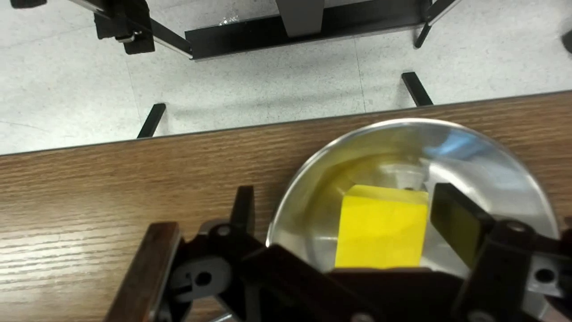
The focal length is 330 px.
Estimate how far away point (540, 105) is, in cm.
16.6
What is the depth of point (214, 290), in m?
0.116
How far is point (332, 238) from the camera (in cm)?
18.4
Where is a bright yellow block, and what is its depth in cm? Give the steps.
Position in the image: (384, 211)
Endpoints: (339, 225), (424, 234)
Size in the image = sqrt((424 - 339)^2 + (234 - 225)^2) = 85 px
Physical size: about 3.9 cm
Distance from the camera = focal length * physical size / size in the image = 330 * 3.9 / 85 = 15.1 cm
